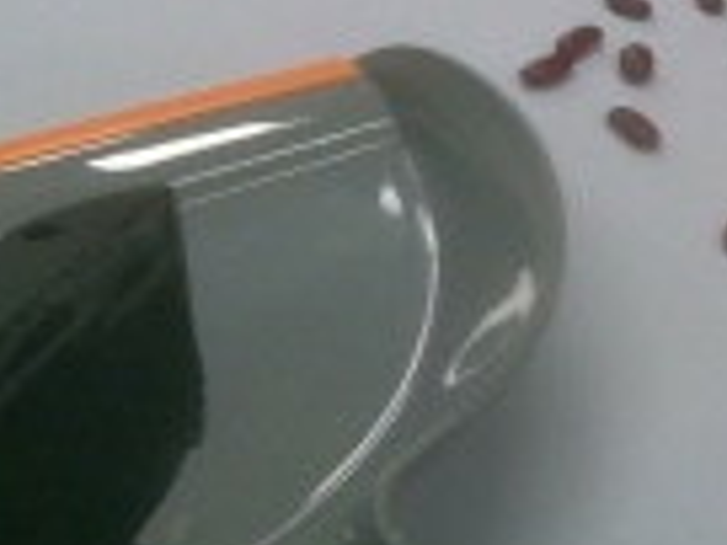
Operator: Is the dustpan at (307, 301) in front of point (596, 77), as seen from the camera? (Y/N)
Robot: Y
